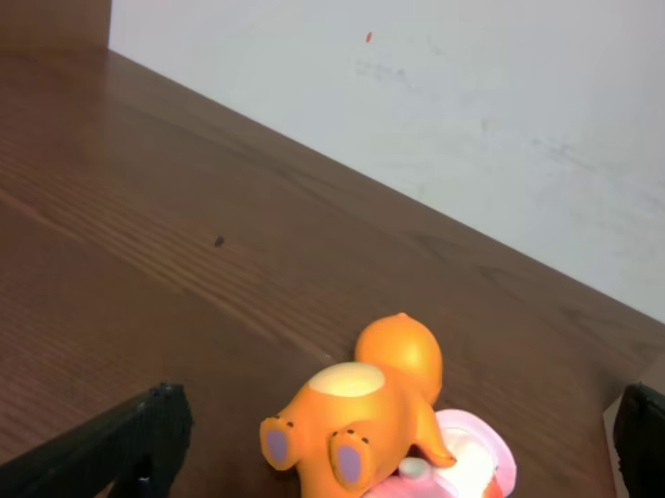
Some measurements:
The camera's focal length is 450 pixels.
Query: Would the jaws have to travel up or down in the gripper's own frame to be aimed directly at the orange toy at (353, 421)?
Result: To aim directly at the orange toy at (353, 421), the end effector must shift, in its own frame, down.
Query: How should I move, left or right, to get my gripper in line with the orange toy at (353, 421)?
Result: Compared with the jaws, the orange toy at (353, 421) is off to the left.
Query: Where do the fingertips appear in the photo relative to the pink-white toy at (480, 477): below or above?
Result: The fingertips appear above the pink-white toy at (480, 477) in the photo.
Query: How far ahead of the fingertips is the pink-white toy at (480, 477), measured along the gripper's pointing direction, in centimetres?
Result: Counting only the direction the gripper points, the pink-white toy at (480, 477) is ahead of the jaw tips by 8.9 centimetres.
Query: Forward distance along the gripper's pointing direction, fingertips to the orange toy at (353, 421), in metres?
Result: The forward distance from the fingertips along the approach axis to the orange toy at (353, 421) is 0.084 metres.
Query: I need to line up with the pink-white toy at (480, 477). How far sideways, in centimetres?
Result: Seen from the wrist camera, the pink-white toy at (480, 477) is offset from the fingertips by 4.5 centimetres right.
